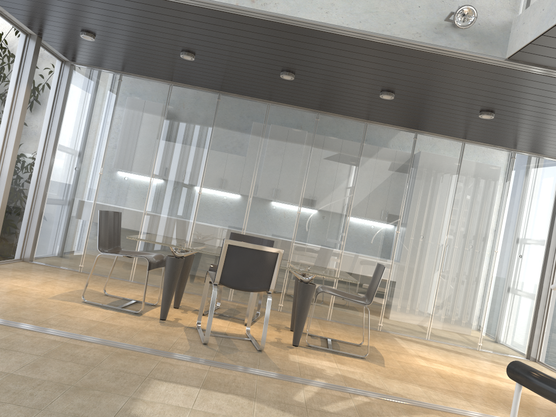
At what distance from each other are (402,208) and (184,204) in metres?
2.88

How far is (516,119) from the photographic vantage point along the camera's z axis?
5.09 metres

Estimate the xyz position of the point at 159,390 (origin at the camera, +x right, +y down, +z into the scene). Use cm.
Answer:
(-72, 111, 294)

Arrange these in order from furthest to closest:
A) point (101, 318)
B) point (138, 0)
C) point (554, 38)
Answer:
point (101, 318)
point (138, 0)
point (554, 38)

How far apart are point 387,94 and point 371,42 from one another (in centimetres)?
125

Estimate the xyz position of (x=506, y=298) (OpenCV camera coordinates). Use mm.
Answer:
(3015, 1194, 6358)

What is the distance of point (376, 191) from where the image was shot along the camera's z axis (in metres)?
6.40

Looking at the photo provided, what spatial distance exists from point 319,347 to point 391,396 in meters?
1.17

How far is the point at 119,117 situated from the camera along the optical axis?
6368 millimetres

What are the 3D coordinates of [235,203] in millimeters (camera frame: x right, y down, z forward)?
(-558, -68, 6385)

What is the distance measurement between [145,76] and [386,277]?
163 inches

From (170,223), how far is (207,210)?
508mm

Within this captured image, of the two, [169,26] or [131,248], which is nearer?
[169,26]

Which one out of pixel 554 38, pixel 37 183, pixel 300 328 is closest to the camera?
pixel 554 38

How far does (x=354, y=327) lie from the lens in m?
6.28

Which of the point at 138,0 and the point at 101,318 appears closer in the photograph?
the point at 138,0

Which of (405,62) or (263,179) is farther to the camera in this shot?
(263,179)

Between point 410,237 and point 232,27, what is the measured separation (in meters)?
3.66

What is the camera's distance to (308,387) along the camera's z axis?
353cm

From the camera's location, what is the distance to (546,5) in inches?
125

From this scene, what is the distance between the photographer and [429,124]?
5.96 metres

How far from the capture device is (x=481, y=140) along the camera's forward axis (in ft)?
20.4

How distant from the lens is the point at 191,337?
4238 millimetres
